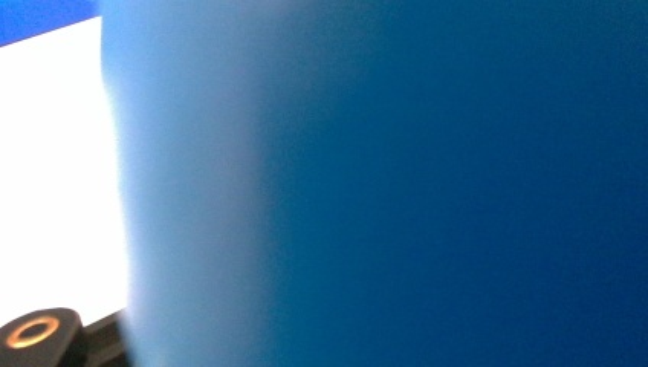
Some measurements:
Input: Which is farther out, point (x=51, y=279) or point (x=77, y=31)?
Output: Point (x=77, y=31).
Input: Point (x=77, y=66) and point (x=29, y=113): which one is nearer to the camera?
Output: Point (x=29, y=113).
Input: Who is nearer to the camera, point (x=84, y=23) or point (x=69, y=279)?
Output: Point (x=69, y=279).
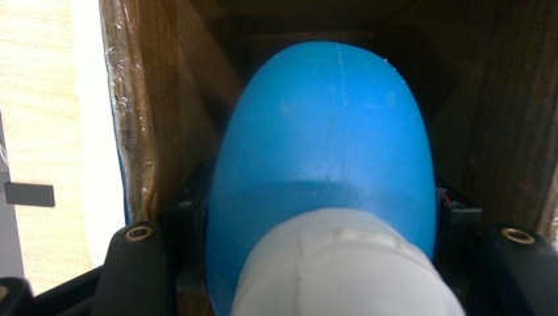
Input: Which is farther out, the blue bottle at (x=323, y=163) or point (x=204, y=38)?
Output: Point (x=204, y=38).
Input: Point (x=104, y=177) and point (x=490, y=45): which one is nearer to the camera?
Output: Point (x=490, y=45).
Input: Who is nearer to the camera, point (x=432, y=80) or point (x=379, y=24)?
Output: Point (x=432, y=80).
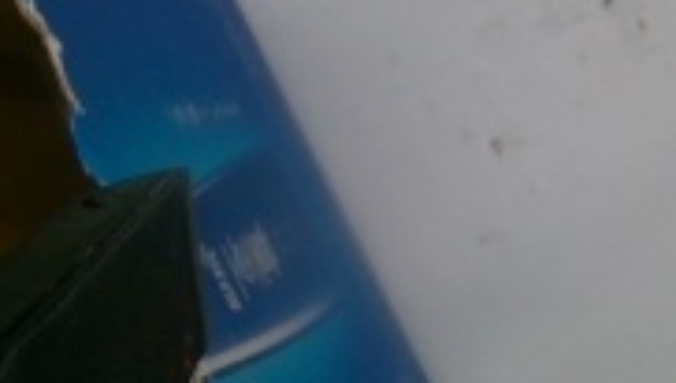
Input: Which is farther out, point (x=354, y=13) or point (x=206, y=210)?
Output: Point (x=354, y=13).
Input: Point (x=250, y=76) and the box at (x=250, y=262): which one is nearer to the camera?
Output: The box at (x=250, y=262).
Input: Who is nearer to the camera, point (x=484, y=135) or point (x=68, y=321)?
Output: Point (x=68, y=321).
